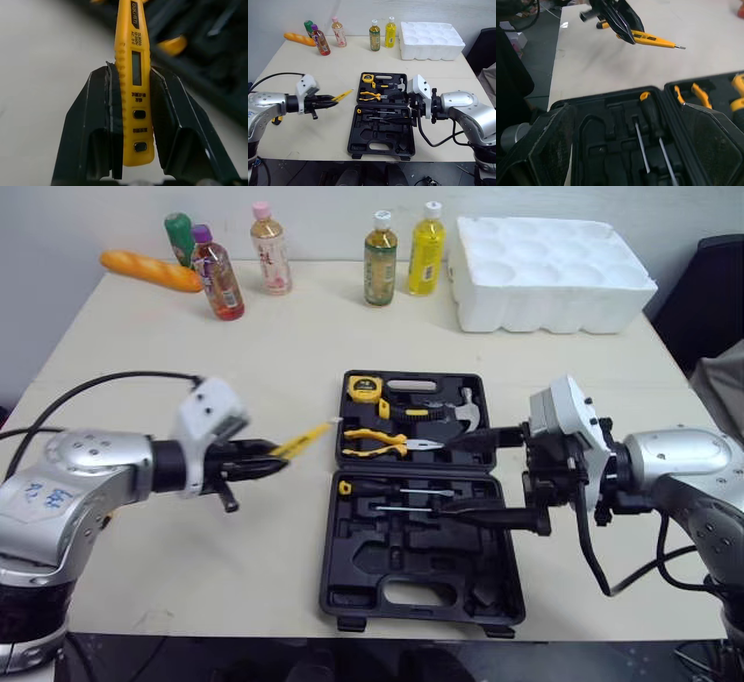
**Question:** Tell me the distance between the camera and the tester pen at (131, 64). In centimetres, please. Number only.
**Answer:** 8.5

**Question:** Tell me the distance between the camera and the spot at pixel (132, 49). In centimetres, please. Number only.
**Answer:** 8.7

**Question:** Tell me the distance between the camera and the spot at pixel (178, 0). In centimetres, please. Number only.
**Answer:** 20.8

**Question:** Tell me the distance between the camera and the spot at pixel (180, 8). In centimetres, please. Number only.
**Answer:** 20.4

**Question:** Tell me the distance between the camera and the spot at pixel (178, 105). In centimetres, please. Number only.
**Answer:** 6.3

